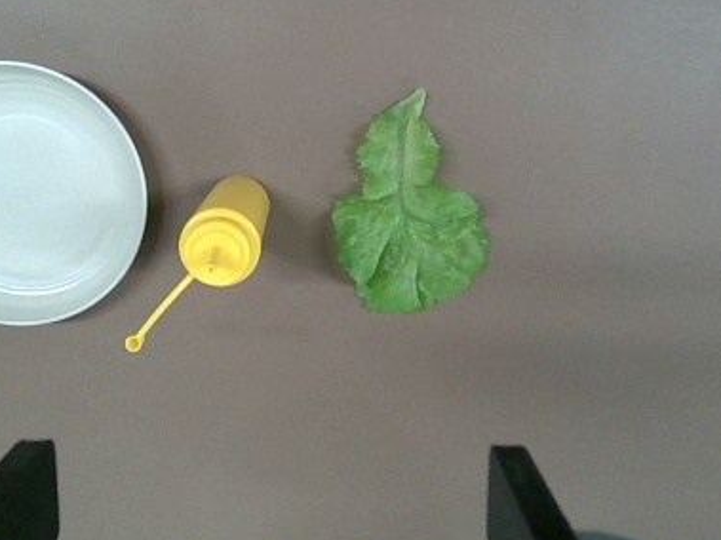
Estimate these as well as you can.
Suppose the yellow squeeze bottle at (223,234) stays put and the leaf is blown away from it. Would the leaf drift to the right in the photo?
yes
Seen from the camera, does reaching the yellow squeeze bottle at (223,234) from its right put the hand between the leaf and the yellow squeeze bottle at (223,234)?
yes
